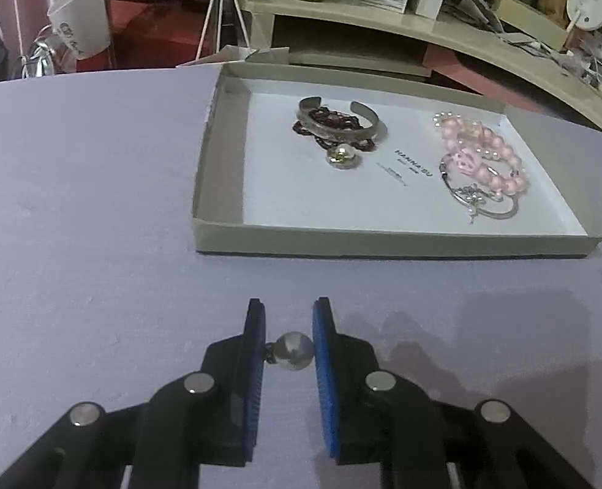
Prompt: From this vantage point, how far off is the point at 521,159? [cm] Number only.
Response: 31.9

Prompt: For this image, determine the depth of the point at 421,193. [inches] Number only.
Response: 10.2

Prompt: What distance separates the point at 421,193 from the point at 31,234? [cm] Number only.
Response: 26.3

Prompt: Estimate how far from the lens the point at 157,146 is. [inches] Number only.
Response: 10.0

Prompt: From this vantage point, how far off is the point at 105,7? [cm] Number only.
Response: 43.8

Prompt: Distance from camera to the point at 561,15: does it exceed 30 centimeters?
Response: yes

